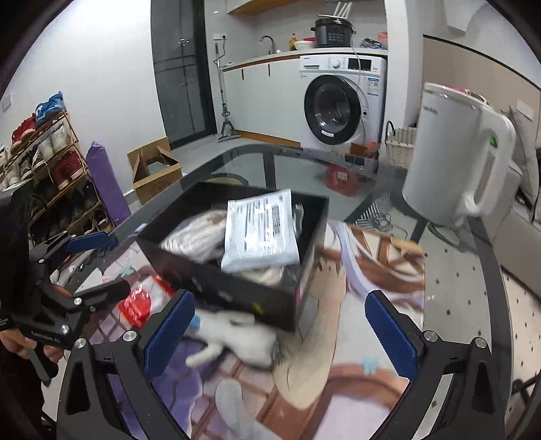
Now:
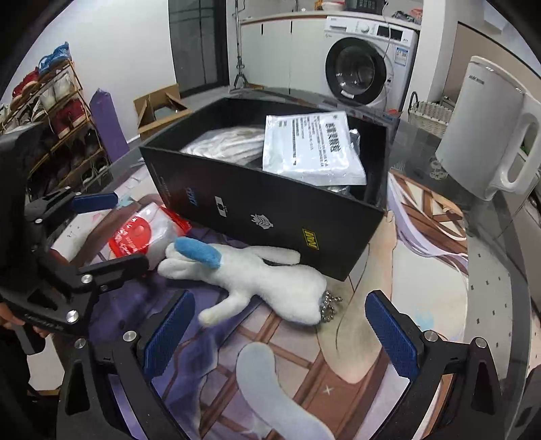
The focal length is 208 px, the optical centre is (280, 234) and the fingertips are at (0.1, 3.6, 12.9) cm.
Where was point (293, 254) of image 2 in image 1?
[250, 317]
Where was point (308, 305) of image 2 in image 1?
[261, 354]
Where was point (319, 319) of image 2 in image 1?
[271, 363]
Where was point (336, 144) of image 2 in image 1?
[277, 227]
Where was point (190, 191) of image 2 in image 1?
[175, 271]
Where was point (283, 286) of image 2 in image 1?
[244, 340]
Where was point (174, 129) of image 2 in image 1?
[157, 222]
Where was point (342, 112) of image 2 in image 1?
[287, 190]
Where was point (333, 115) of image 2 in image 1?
[279, 196]
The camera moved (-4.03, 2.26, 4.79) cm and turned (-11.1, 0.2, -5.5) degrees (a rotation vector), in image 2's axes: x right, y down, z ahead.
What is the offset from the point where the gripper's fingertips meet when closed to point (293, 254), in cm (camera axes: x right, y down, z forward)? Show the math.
Match in image 1: (250, 317)
Lens distortion: small
Corrected for the turn = (250, 317) rotated by (11.1, -0.2, 5.5) degrees = (245, 270)
Disparity in x = 245 − 293 = -48 px
Pixels from centre = 245 − 280 = -35 px
Depth = (focal length × move right − pixels from centre × move ahead) / disparity = (208 × (-4.03) − (-35) × 4.79) / (-48) = (-838.24 − (-167.65)) / (-48) = -670.59 / (-48) = 14.0 cm
Right of the camera = (x − centre x) × depth / focal length = (293 − 280) × 14.0 / 208 = 0.9 cm
Down from the camera = (y − centre y) × depth / focal length = (254 − 234) × 14.0 / 208 = 1.3 cm
Offset = (right, down, depth) − fingertips = (0.9, 1.3, 14.0) − (0.1, 3.6, 12.9) = (0.8, -2.3, 1.1) cm
Between the fingers? no
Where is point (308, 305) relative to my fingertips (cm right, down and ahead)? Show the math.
Match in image 1: (261, 354)
Lens distortion: too large to triangulate
Depth ≈ 11.4 cm
Right of the camera ≈ 1.6 cm
Down from the camera ≈ 4.1 cm
Offset = (right, down, depth) − fingertips = (1.6, 4.1, 11.4) − (0.1, 3.6, 12.9) = (1.5, 0.5, -1.5) cm
Between the fingers? yes
